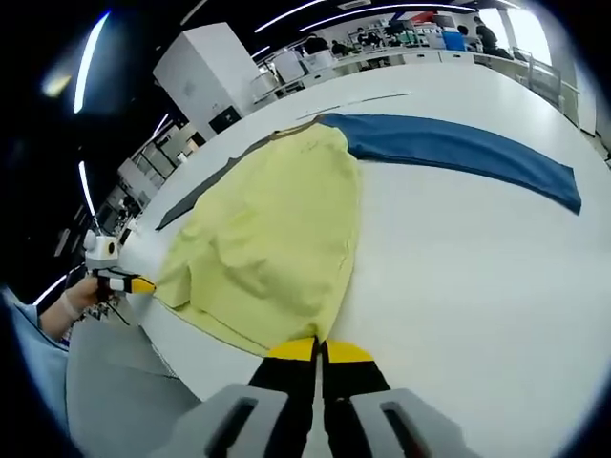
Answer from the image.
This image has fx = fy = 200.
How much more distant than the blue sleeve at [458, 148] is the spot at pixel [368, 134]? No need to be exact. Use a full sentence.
The spot at pixel [368, 134] is more remote from the camera than the blue sleeve at [458, 148] by 8 cm.
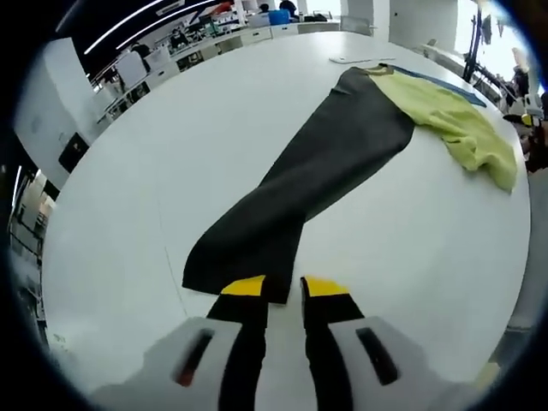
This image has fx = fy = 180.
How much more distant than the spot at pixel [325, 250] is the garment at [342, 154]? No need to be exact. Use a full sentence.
The garment at [342, 154] is more remote from the camera than the spot at pixel [325, 250] by 4 cm.
